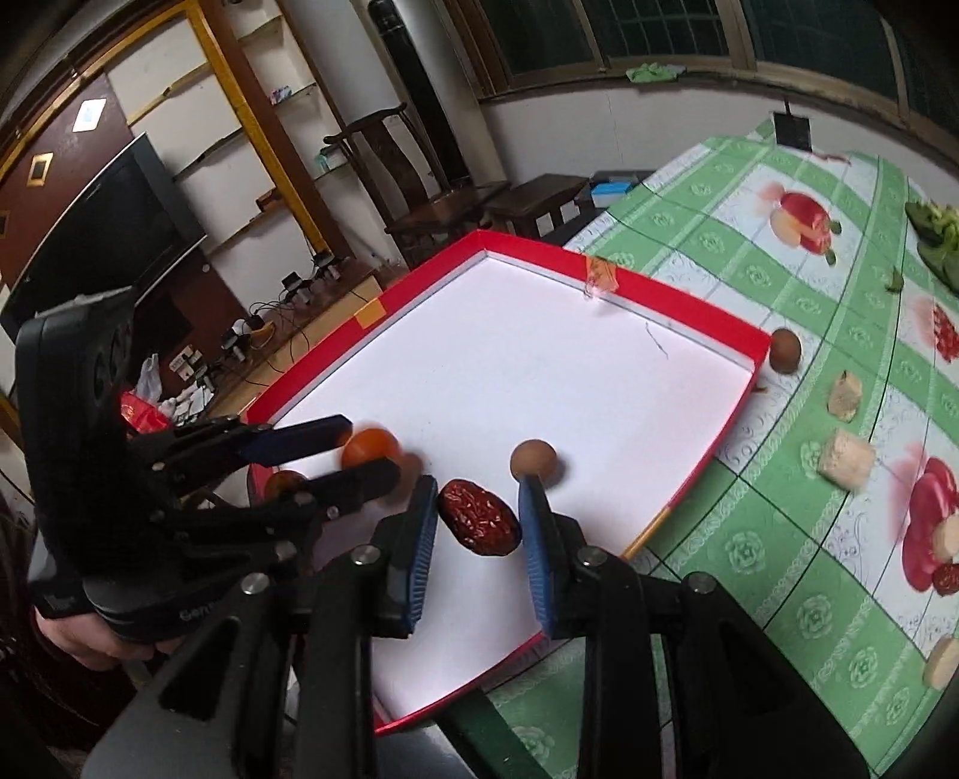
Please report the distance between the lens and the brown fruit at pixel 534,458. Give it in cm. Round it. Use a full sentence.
The brown fruit at pixel 534,458 sits 15 cm from the camera.

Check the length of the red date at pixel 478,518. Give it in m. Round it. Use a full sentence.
A ruler laid along the red date at pixel 478,518 would read about 0.03 m.

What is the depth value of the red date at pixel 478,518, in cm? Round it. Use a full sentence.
Measured from the camera, the red date at pixel 478,518 is 11 cm away.

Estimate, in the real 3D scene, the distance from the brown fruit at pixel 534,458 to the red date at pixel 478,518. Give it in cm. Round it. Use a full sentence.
As the crow flies, the brown fruit at pixel 534,458 to the red date at pixel 478,518 is 5 cm.

